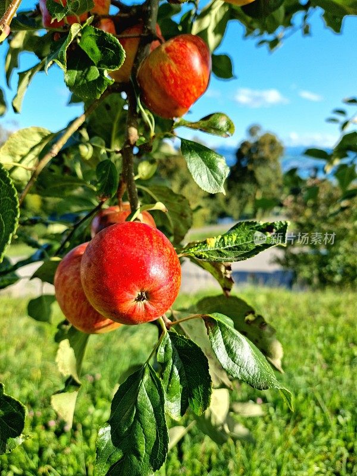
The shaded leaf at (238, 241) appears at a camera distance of 46 cm.
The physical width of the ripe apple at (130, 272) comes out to 7 cm.
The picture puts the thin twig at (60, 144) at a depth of 47 cm.
